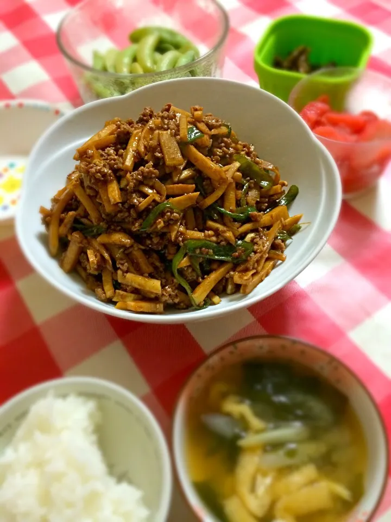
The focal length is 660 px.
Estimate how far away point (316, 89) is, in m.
0.477
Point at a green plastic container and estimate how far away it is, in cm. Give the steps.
Position in the image: (320, 46)
Endpoints: (254, 61), (371, 36)
Apparent size = √((371 − 254)² + (61 − 36)²) = 120 px
Physical size ≈ 9.5 cm
Depth = focal length × physical size ÷ apparent size = 660 × 9.5 ÷ 120 = 52.2 cm
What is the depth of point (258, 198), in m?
0.407
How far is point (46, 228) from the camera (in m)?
0.399
